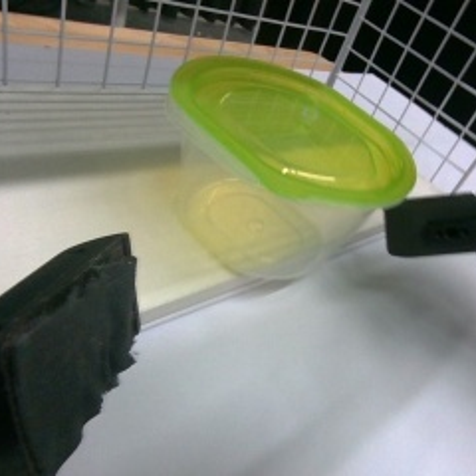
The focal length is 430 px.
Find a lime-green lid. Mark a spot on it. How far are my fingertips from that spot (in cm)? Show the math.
Where the fingertips would meet: pixel (340, 266), depth ≈ 11.4 cm
Lime-green lid: pixel (252, 102), depth ≈ 19.3 cm
Ahead = object depth - fingertip depth = 19.3 - 11.4 = 7.9 cm
Right of the fingertips ≈ -3.2 cm
Down from the fingertips ≈ -6.9 cm
Distance = sqrt(ahead^2 + right^2 + down^2) = sqrt(7.9^2 + (-3.2)^2 + (-6.9)^2) = 11.0 cm
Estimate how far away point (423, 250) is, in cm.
18.4
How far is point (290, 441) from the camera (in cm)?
15.8
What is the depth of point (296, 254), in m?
0.18
